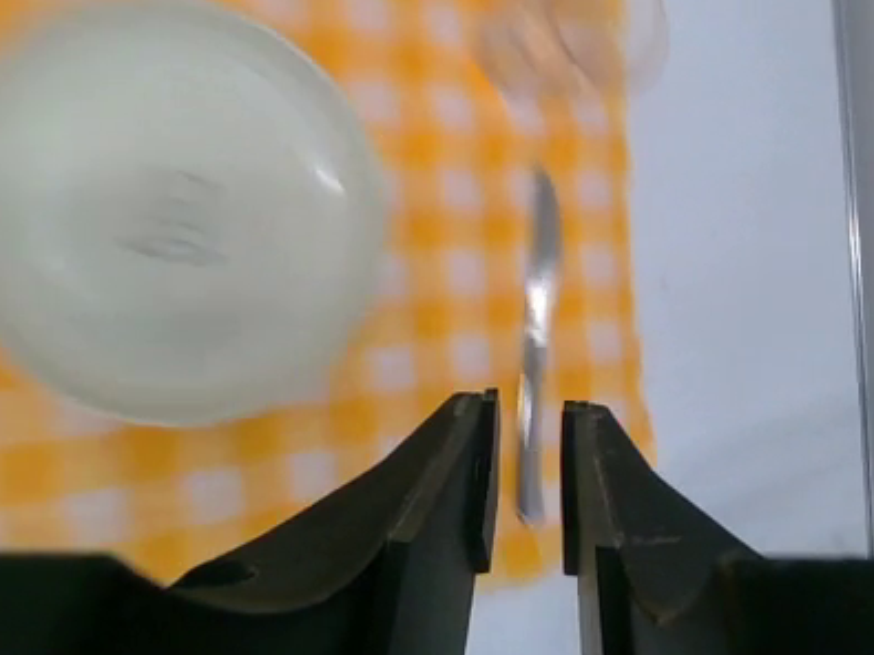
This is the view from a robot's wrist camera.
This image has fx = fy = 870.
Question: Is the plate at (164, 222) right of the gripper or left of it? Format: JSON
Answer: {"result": "left"}

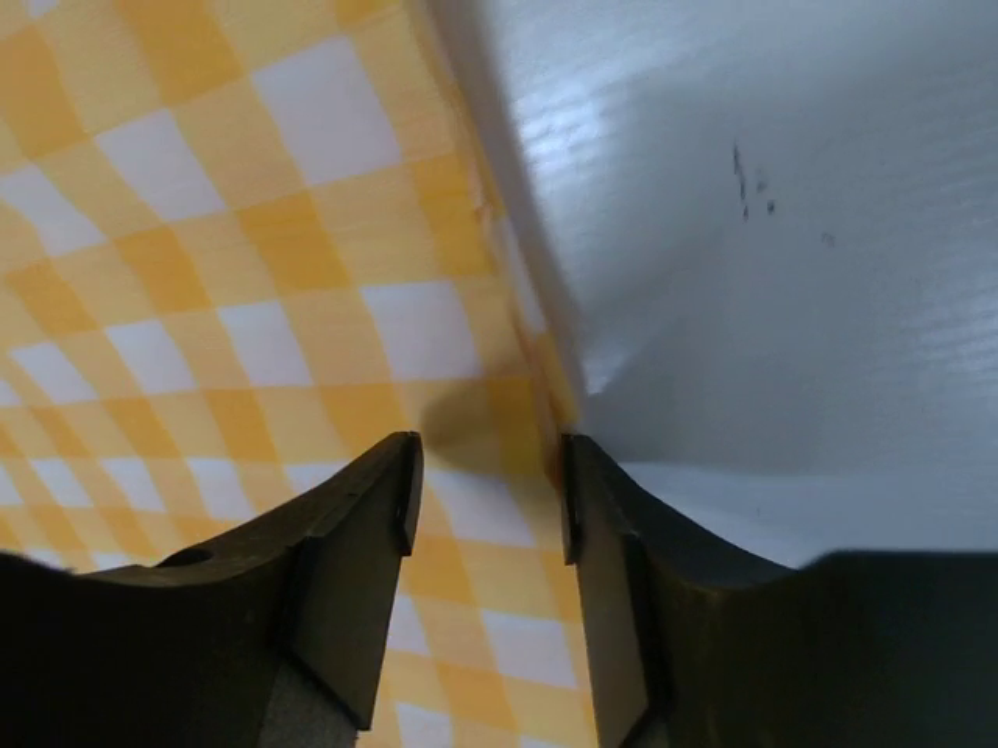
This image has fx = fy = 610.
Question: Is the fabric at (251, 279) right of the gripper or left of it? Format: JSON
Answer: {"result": "left"}

